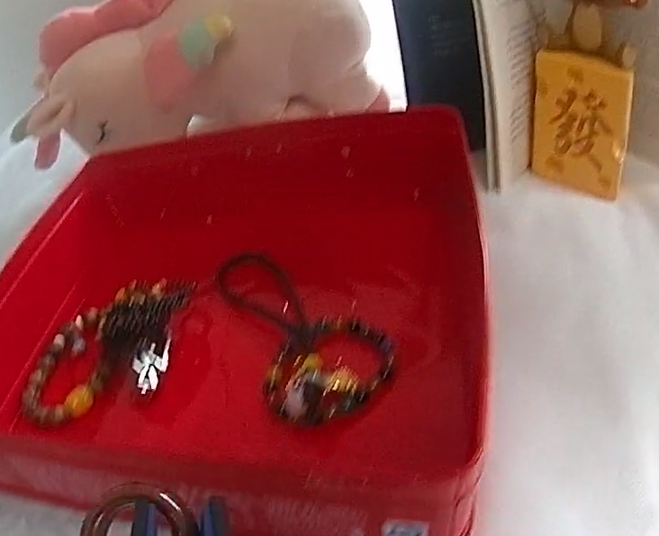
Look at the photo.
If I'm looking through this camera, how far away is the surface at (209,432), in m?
The depth is 0.244 metres.
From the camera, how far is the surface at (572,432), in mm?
The depth is 214 millimetres.
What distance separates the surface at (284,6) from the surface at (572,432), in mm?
I'd say 339 millimetres.
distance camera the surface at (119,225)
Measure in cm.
38.2 centimetres, roughly.
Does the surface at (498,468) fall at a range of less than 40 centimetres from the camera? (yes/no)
Yes
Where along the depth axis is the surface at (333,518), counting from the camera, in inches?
Depth: 6.5 inches.
